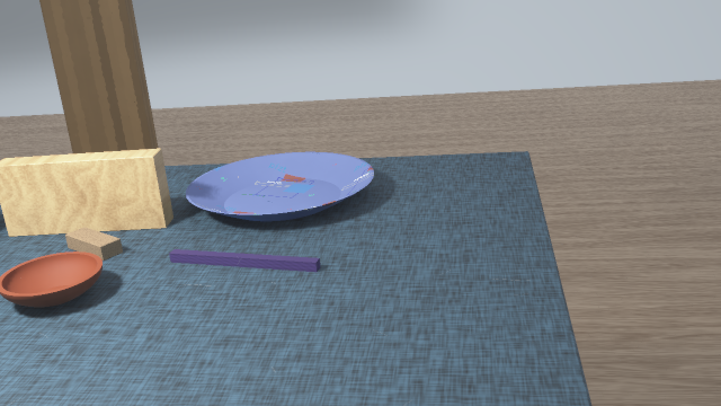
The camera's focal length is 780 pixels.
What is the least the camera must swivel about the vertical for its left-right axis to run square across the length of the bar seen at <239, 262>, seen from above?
70 deg
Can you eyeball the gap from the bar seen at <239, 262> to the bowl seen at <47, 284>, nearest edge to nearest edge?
6.5 centimeters
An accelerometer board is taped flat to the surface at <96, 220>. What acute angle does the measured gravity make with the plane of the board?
0 deg
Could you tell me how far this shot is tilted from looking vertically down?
70 deg
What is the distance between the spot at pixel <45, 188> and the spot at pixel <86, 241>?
9.8 centimeters
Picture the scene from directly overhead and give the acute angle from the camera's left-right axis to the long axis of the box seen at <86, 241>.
39 deg
